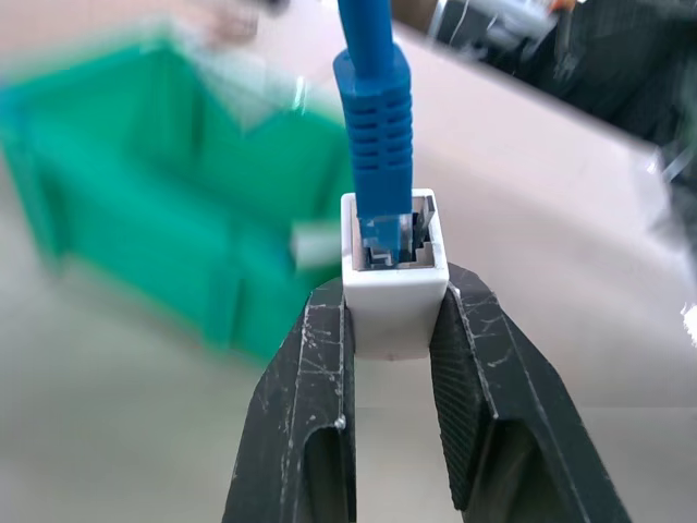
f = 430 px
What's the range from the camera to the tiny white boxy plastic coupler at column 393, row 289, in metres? 0.076m
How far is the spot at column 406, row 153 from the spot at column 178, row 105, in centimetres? 23.1cm
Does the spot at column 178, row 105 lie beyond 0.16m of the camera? yes
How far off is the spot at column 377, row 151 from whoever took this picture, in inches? 2.6in
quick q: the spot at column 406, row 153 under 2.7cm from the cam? no
